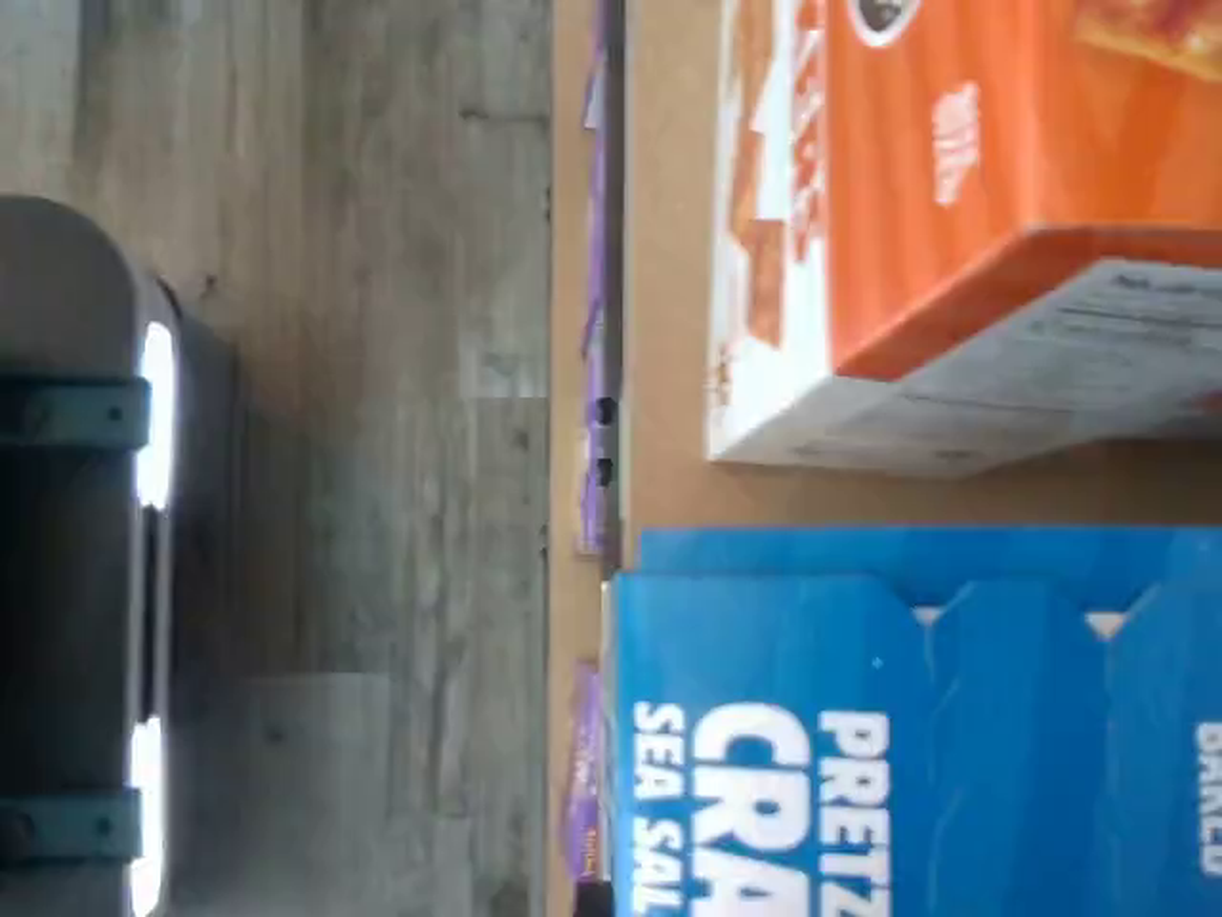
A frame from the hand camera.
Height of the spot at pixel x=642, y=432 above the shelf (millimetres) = 0
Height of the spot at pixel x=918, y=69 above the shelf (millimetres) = 176
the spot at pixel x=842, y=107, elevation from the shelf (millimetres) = 141
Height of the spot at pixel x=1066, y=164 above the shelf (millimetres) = 208
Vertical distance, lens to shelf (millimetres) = 324
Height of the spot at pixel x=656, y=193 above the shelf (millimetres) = 0
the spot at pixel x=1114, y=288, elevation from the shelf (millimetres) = 190
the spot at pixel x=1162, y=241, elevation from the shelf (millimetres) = 207
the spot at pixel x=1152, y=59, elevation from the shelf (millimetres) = 210
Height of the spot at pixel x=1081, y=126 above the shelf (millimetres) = 209
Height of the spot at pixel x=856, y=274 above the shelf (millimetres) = 147
